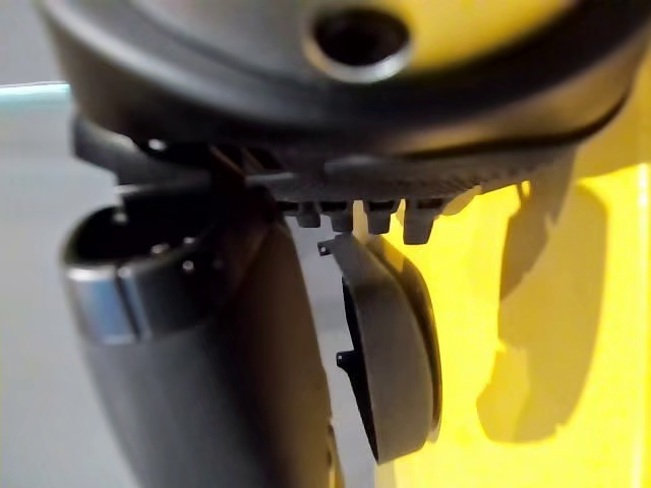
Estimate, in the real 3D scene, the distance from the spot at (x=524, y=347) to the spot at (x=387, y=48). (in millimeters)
106 mm
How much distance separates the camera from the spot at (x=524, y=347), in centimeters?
10.7 cm
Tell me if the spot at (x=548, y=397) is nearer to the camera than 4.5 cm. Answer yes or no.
no
